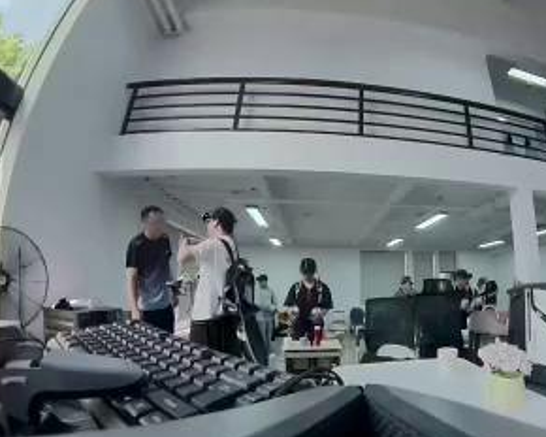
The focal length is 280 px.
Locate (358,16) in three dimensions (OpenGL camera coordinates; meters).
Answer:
(1.054, 2.999, -3.615)

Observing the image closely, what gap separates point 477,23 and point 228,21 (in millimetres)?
3856

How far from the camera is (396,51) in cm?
346.7

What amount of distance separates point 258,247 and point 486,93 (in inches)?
231.02

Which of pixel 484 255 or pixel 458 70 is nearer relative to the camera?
pixel 458 70

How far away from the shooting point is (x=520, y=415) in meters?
0.431

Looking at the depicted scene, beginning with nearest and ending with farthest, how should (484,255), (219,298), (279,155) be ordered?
(219,298) < (279,155) < (484,255)

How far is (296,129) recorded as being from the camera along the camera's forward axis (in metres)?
3.399

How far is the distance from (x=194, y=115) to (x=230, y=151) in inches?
32.80

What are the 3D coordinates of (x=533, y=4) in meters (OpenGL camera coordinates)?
(4.219, 4.111, -3.050)

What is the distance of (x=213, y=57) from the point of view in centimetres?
377.3

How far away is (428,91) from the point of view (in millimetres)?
3319

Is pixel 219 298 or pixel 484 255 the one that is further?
pixel 484 255

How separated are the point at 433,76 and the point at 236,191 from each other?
11.067 ft

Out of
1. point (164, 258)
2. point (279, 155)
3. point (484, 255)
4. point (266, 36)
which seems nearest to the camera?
point (164, 258)

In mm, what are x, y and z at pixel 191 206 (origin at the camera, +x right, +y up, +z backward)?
(-1546, 237, -5561)

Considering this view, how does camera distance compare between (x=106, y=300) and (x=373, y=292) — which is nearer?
(x=106, y=300)

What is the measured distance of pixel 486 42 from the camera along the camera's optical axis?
10.813 ft

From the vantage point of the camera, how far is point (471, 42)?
131.27 inches

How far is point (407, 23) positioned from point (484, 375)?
15.132 ft

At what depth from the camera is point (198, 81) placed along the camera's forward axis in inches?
143.13

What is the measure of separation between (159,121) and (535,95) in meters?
6.754

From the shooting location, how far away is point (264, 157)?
3.134 meters
